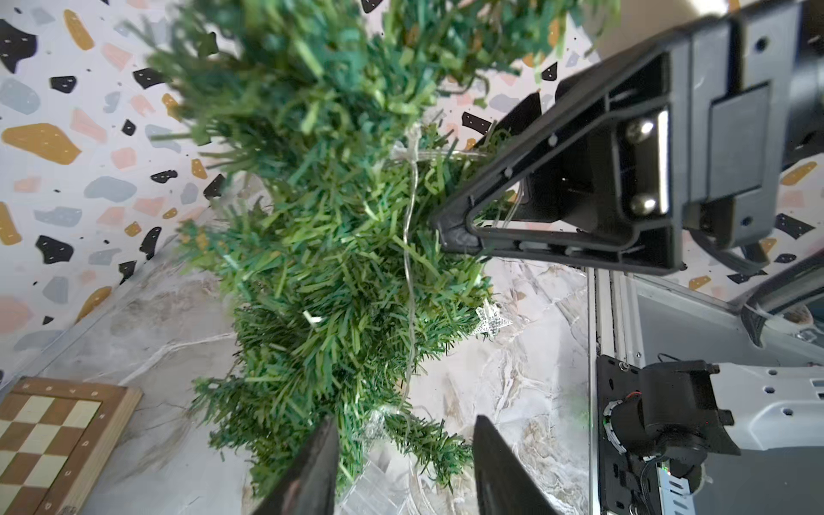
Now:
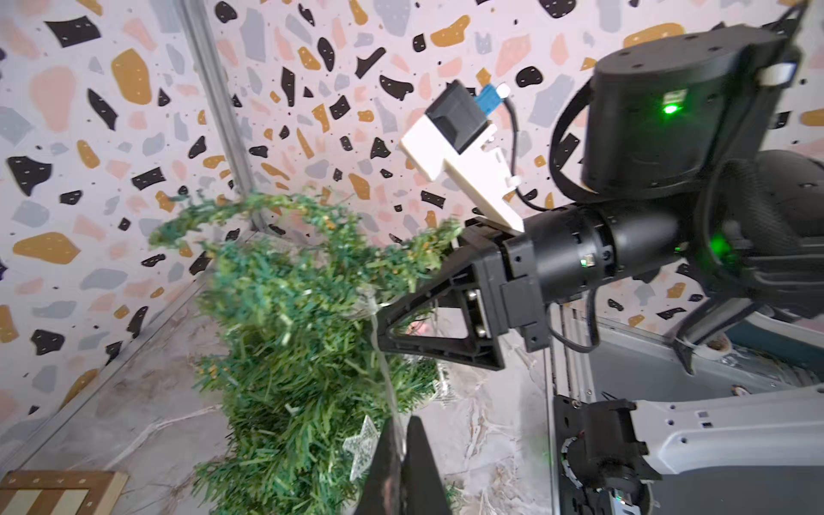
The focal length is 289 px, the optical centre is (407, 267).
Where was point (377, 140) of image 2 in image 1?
hidden
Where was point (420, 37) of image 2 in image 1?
out of view
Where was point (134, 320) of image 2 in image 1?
[147, 240]
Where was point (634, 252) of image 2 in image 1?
moved
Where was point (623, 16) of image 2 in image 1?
out of view
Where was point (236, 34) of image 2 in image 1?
out of view
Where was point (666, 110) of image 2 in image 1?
out of view
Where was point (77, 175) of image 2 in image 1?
[68, 55]
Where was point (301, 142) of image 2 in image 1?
hidden
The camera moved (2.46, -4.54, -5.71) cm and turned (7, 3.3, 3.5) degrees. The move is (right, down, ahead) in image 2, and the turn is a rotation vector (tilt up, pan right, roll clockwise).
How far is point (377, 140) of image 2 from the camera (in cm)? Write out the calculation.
Same point in image 1: hidden, so can't triangulate
Estimated depth ≈ 54.8 cm
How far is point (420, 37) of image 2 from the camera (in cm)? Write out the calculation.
Same point in image 1: out of view, so can't triangulate
Estimated depth ≈ 43.2 cm
